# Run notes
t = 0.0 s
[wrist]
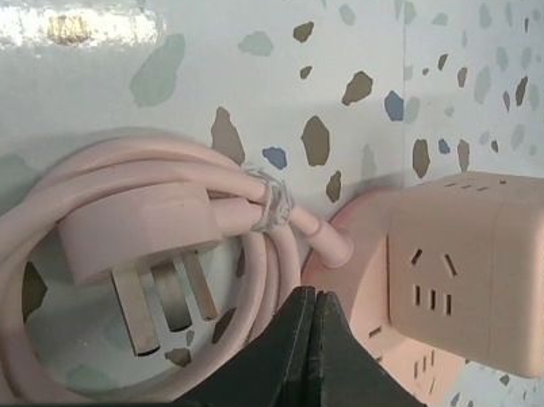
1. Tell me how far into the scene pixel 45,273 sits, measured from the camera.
About 14.3 cm.
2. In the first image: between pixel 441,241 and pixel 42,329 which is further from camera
Pixel 441,241.
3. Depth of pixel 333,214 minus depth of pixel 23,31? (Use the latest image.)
About 8.0 cm.
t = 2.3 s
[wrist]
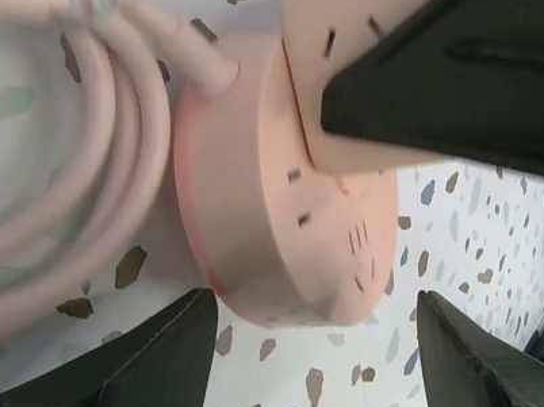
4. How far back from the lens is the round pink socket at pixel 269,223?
About 13.2 cm.
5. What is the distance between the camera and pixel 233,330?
About 20.2 cm.
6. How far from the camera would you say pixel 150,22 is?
About 13.0 cm.
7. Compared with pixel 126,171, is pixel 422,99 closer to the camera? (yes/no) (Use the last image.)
Yes.
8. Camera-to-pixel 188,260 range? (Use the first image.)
About 15.2 cm.
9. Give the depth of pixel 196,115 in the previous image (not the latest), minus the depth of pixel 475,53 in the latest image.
5.6 cm.
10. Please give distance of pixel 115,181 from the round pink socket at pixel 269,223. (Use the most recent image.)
About 4.7 cm.
